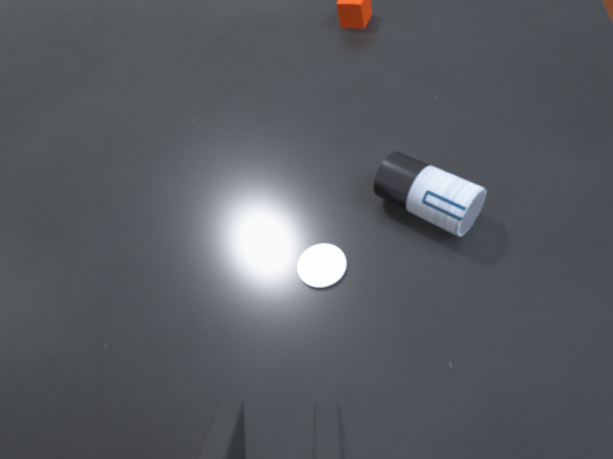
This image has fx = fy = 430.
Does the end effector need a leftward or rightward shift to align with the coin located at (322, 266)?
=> Should be right.
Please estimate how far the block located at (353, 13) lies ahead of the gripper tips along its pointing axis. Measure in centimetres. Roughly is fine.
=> It's 26 centimetres.
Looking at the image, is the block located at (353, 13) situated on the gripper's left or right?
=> Right, I think.
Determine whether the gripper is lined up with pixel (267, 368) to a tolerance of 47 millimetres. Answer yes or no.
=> Yes
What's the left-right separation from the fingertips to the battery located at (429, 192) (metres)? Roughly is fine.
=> Around 0.06 metres to the right.
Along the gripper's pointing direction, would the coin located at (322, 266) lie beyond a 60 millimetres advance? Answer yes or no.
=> Yes
